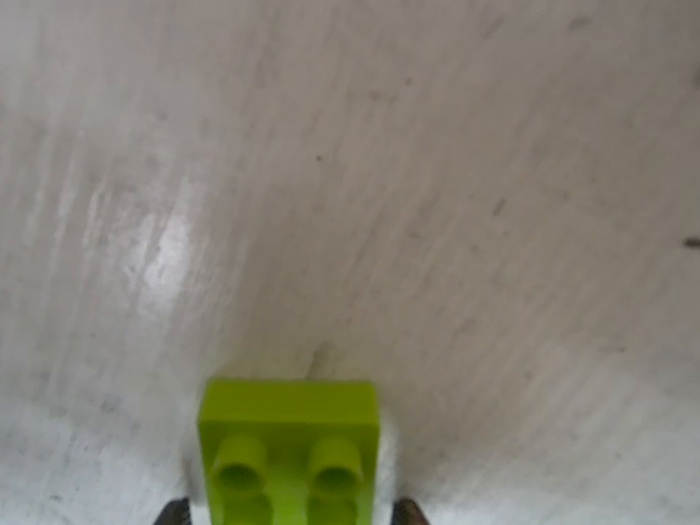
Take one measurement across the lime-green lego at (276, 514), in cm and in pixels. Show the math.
True span: about 3.1 cm
Edges: (211, 513), (371, 517)
Apparent span = sqrt((371 - 211)^2 + (517 - 513)^2) = 160 px
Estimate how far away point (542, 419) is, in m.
0.091
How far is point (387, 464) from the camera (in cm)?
9.6
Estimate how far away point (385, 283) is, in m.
0.077
